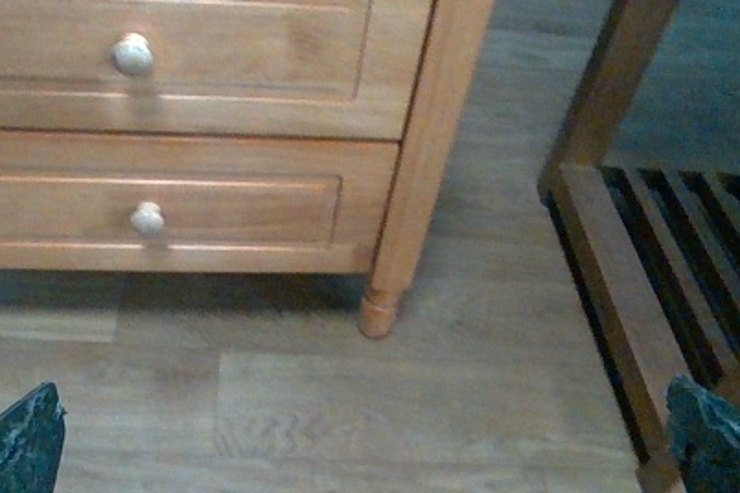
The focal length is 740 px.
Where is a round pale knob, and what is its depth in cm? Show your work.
Location: (131, 52)
Opposite edges: (124, 35), (138, 76)
Size in pixels = sqrt((138 - 124)**2 + (76 - 35)**2) = 43 px
Actual size ~ 2.6 cm
Depth = focal length * actual size / size in pixels = 740 * 2.6 / 43 = 44.7 cm
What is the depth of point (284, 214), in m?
0.58
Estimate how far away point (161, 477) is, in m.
0.60
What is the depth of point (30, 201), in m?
0.55
